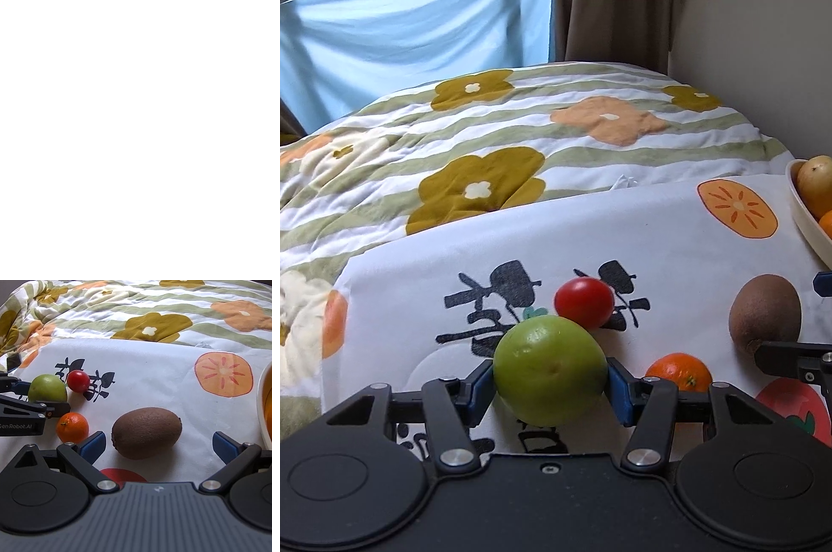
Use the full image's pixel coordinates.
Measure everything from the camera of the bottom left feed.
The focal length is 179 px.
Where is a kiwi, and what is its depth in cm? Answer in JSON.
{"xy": [146, 432], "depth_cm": 14.8}
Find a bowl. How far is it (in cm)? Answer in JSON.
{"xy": [262, 397], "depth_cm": 16.0}
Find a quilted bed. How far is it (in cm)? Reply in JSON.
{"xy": [179, 303], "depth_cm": 70.9}
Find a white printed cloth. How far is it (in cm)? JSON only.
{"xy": [155, 378], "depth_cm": 23.1}
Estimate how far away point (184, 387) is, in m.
0.217
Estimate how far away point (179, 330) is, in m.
0.585
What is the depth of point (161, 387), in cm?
22.0
